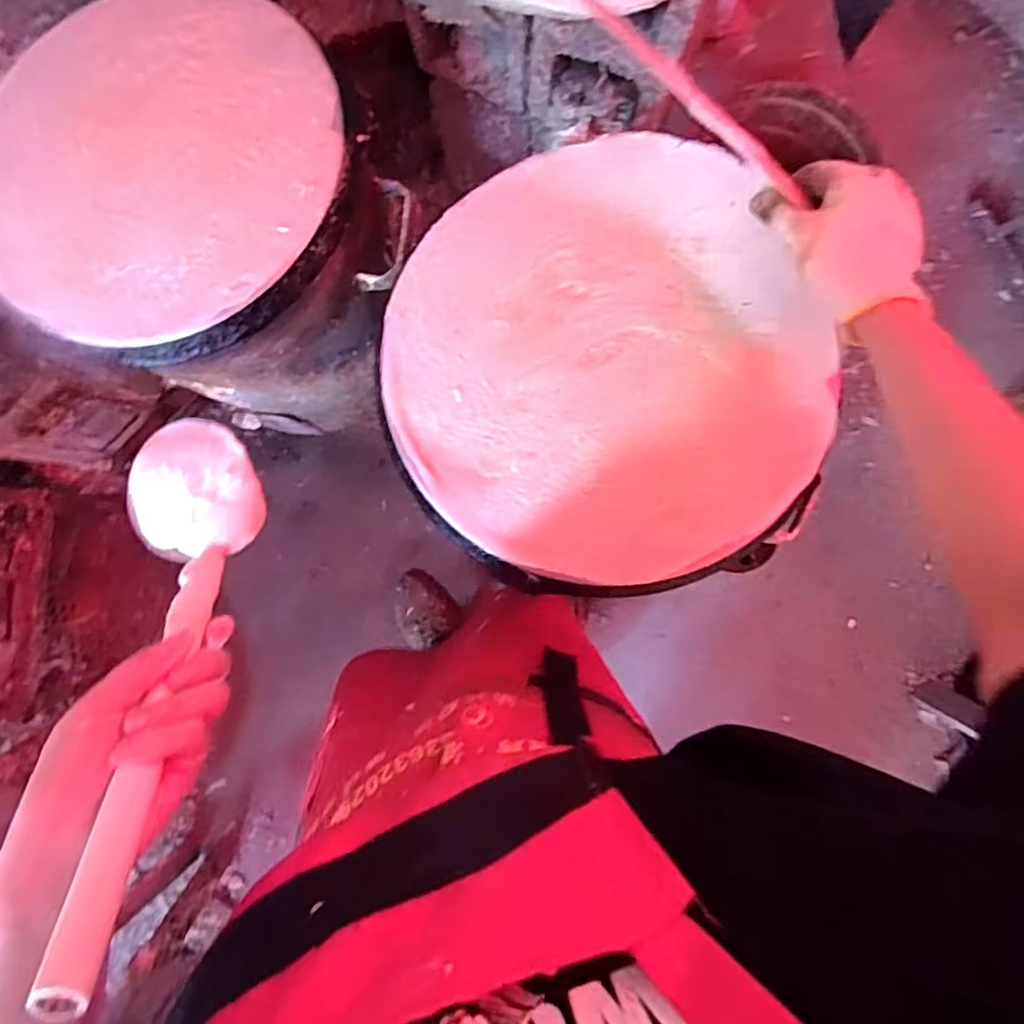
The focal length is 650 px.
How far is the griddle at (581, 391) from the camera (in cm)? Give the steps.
Endpoints: (610, 134), (610, 596)
True size ≈ 38.2 cm
Apparent size = 596 - 134 = 462 px
Depth = focal length · true size / apparent size = 650 · 38.2 / 462 = 53.7 cm
